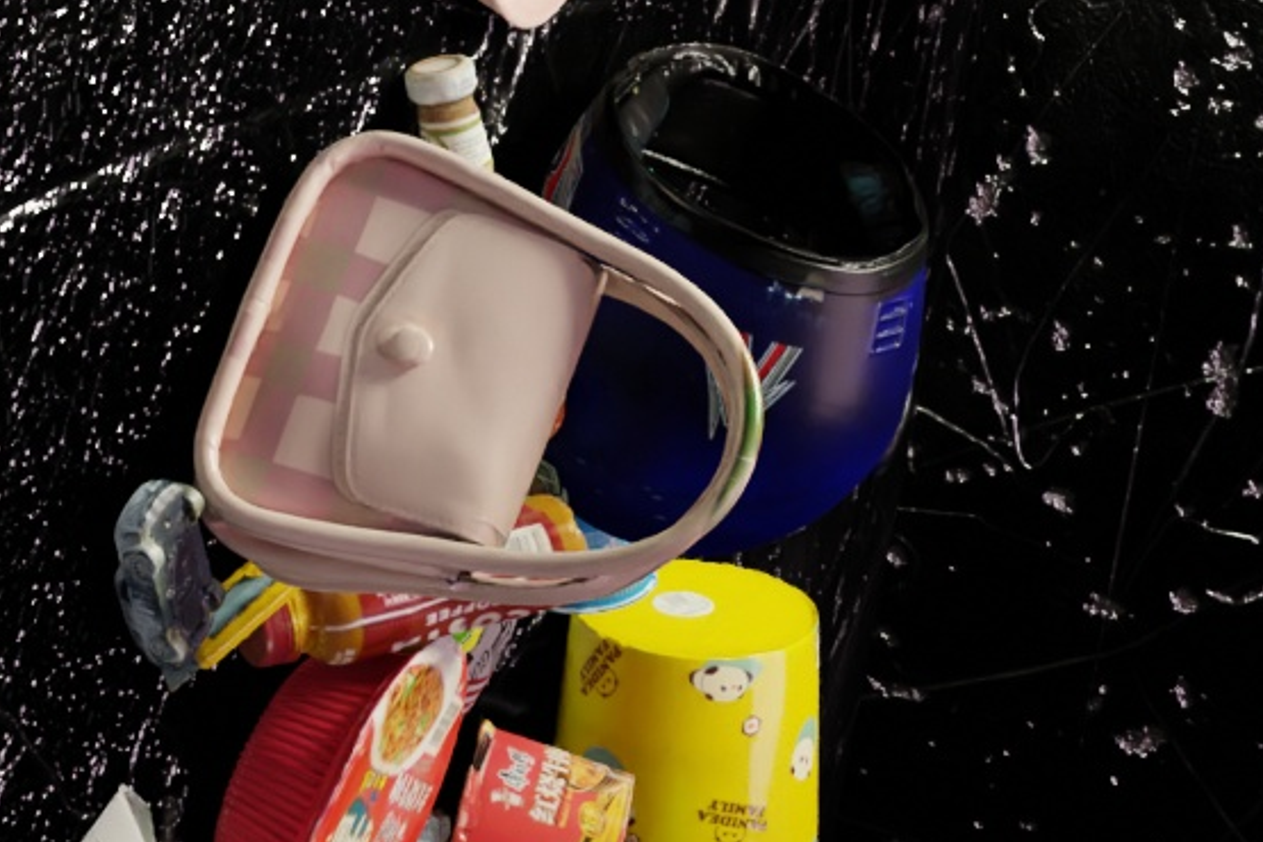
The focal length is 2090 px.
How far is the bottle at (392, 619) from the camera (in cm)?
101.1
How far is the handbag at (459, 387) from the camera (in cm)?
90.1
